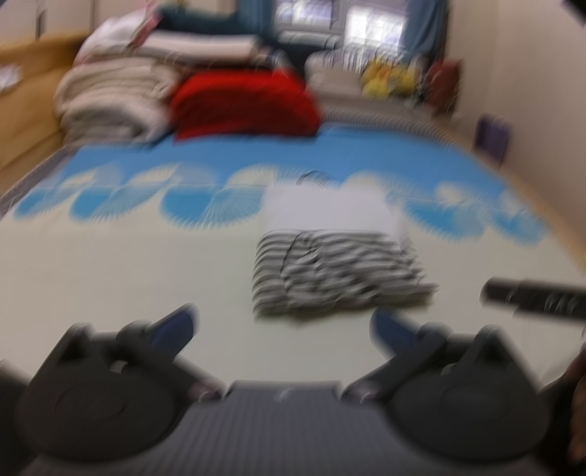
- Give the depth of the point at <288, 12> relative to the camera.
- about 64.1 inches
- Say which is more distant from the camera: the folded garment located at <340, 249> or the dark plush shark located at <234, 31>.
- the dark plush shark
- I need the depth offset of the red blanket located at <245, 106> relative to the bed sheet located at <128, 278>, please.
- about 19.0 inches
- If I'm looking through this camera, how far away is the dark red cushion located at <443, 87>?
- about 48.8 inches
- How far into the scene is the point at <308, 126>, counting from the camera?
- about 38.0 inches
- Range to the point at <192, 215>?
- about 21.9 inches
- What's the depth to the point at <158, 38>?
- about 31.3 inches
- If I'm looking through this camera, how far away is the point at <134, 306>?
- about 14.2 inches
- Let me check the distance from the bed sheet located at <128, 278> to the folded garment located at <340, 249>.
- about 13.8 inches
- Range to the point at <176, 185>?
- about 26.2 inches
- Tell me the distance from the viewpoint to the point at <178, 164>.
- about 30.2 inches
